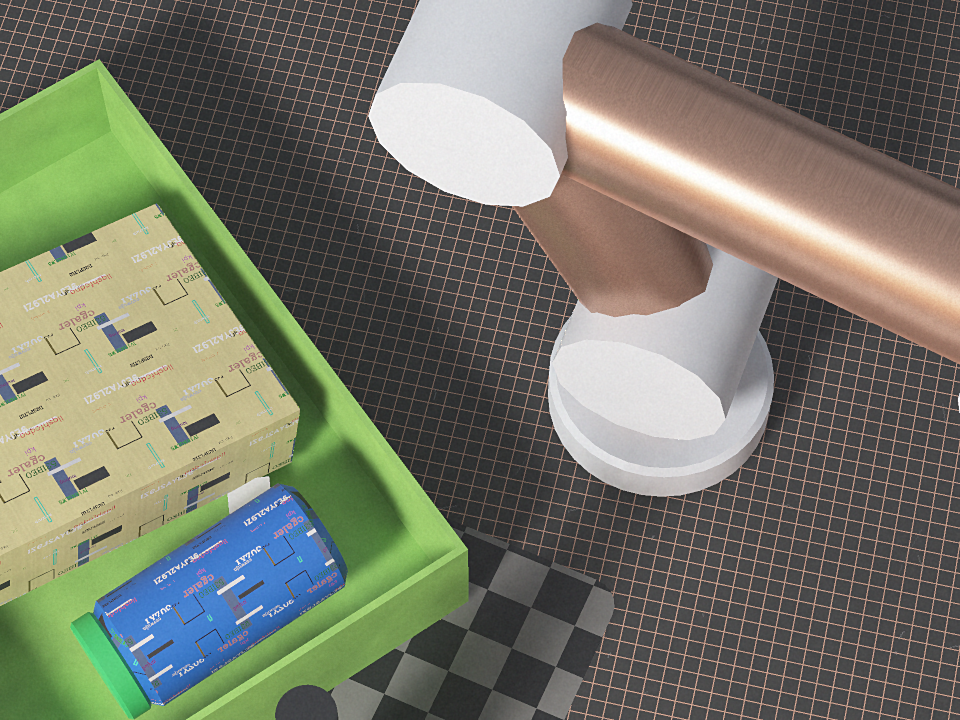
How far is it from the surface at <912, 502> over to the surface at <195, 348>? No need to be exact.

0.4 m

Please report the distance between the lens and the surface at <912, 502>. No need to be exact.

1.6 m

In this picture, how far from the camera is the surface at <19, 604>? No need to be exact.

1.6 m

What's the distance between the surface at <722, 283> and the jar at pixel <211, 600>? No need to be exact.

0.3 m

